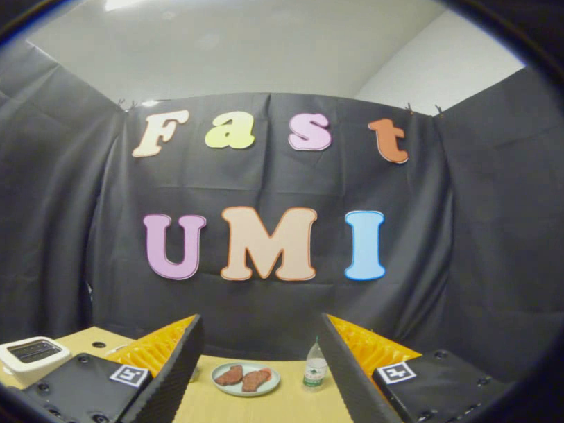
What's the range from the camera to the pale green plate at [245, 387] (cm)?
42.2 cm
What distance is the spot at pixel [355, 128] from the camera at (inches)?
35.0 in
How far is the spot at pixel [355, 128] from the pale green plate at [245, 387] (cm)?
113.4 cm
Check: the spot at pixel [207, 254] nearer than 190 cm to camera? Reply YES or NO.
YES
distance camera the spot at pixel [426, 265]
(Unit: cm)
75.5 cm
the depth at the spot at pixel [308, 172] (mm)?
857 mm
